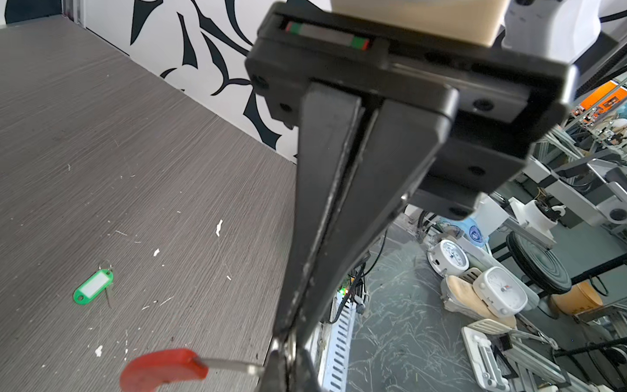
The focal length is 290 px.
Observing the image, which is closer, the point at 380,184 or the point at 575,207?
the point at 380,184

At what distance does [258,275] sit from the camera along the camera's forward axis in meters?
0.484

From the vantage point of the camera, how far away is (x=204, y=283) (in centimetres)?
42.7

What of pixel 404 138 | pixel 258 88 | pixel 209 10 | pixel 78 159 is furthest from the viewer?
pixel 209 10

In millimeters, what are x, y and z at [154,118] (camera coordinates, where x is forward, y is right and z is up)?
(584, -332, 151)

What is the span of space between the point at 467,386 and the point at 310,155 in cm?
64.3

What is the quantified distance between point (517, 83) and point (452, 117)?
0.025 meters

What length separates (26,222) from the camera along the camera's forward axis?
1.147ft

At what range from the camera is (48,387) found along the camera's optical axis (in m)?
0.274

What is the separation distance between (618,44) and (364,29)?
0.685 m

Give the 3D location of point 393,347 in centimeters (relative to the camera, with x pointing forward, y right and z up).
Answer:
(53.1, 13.9, -25.1)

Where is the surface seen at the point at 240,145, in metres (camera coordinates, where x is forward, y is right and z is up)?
(0.672, -0.172, 0.110)

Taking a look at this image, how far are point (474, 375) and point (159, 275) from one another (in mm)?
598

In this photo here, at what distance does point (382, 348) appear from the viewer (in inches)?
20.35

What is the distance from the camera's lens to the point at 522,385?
0.636 m

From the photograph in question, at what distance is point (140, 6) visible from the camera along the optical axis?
0.659m

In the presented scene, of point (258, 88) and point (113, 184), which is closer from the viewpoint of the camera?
point (258, 88)

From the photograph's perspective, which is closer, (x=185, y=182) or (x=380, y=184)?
(x=380, y=184)

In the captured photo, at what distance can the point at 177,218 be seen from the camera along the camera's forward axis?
1.537ft

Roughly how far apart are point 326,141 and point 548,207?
1.352 m

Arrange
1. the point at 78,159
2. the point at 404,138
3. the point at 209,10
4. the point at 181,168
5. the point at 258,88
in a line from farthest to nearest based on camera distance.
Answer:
the point at 209,10 → the point at 181,168 → the point at 78,159 → the point at 258,88 → the point at 404,138

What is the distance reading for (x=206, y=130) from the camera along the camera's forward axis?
647 mm

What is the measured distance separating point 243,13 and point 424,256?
677 millimetres
